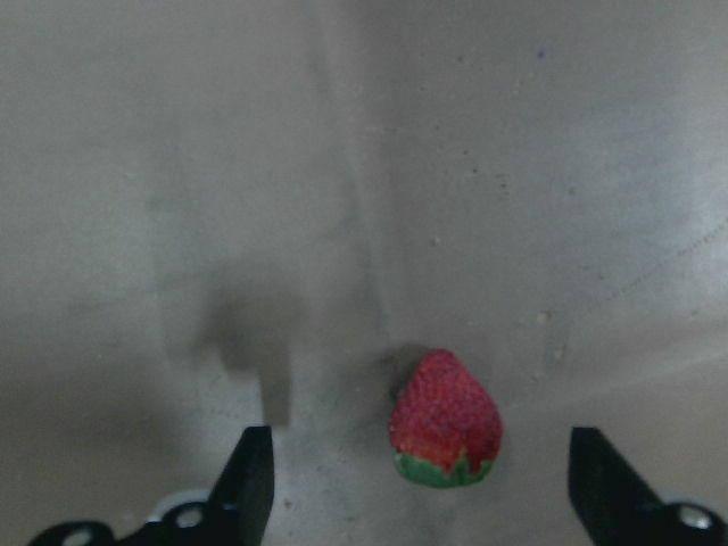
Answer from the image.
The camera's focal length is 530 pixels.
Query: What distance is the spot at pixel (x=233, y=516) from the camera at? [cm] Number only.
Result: 11.3
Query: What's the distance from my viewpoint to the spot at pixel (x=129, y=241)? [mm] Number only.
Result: 138
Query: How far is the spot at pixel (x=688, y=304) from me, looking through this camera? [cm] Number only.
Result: 17.5
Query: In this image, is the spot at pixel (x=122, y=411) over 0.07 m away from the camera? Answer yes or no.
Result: Yes.
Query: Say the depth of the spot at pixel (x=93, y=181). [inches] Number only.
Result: 5.2
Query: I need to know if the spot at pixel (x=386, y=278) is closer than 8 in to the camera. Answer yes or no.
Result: Yes.
